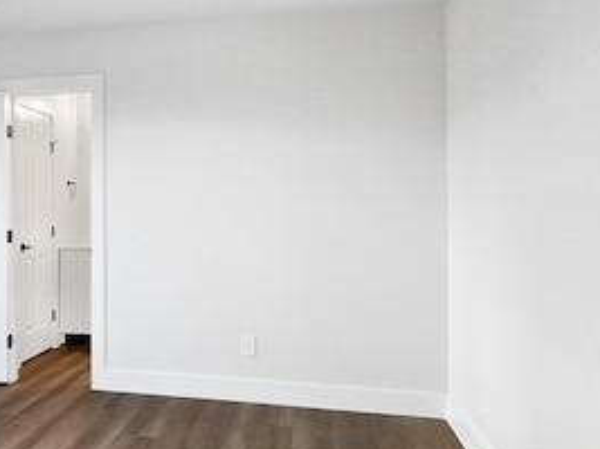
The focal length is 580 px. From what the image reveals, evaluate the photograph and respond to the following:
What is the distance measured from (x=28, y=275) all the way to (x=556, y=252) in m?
3.85

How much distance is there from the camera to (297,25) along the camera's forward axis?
386cm

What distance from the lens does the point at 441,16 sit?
3895 millimetres

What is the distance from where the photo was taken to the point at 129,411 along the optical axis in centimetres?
349

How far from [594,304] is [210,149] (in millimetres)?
2458

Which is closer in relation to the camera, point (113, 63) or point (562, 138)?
point (562, 138)

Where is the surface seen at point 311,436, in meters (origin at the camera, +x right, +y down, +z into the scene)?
(0.01, 1.21, 3.40)

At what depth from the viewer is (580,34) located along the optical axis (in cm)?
206

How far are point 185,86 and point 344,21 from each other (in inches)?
42.6

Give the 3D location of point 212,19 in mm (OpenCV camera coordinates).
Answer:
(-622, -1356, 3806)

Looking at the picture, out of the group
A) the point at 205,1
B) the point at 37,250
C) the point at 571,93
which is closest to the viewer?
the point at 571,93

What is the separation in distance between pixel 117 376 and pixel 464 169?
2.53m

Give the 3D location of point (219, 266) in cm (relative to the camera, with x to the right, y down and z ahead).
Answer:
(-59, 28, 386)

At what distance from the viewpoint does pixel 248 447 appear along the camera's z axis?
3.13m

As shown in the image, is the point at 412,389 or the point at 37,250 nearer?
the point at 412,389

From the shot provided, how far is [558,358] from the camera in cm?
226

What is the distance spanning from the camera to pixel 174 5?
3.49 metres

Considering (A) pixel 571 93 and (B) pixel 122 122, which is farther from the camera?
(B) pixel 122 122

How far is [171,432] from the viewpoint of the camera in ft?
10.6

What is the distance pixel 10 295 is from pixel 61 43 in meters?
1.86

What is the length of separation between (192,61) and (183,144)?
558 mm

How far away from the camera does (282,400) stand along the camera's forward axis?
387cm

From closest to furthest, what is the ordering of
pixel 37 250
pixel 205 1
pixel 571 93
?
pixel 571 93, pixel 205 1, pixel 37 250
